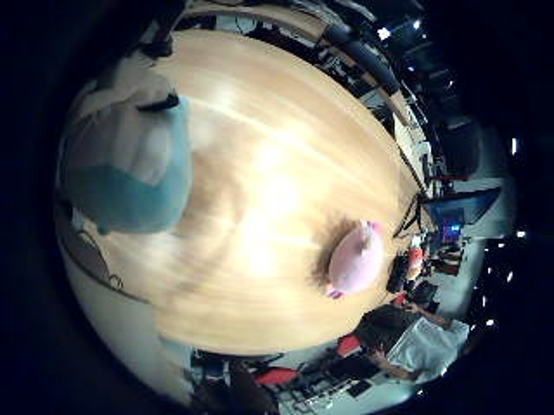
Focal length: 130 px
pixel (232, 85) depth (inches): 7.2
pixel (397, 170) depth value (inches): 15.5
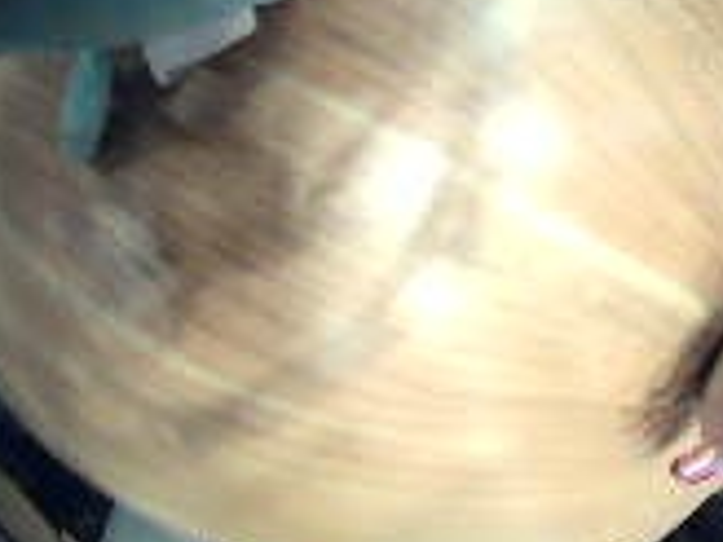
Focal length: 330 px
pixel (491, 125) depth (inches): 3.3
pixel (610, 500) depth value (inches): 7.1
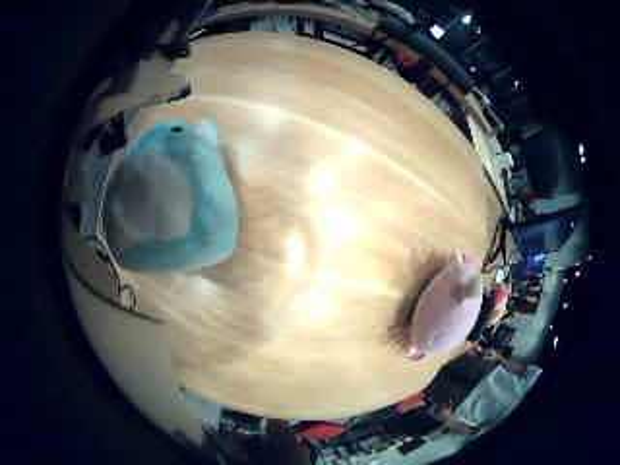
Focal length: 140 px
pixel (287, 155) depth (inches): 5.8
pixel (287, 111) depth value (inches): 6.0
